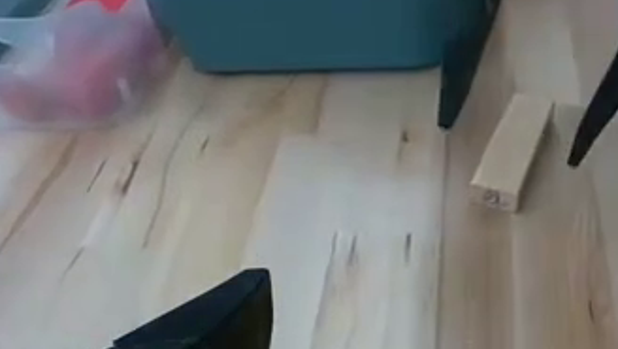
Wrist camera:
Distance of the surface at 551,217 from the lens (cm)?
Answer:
Roughly 29.0 cm.
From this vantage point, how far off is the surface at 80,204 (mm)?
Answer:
It's about 356 mm away.
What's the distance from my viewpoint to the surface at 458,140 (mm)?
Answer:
Maybe 340 mm.
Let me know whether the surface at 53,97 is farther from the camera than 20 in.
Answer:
Nope
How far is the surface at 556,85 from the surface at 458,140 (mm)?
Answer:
I'd say 77 mm.
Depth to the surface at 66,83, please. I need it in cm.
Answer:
Around 37.8 cm.
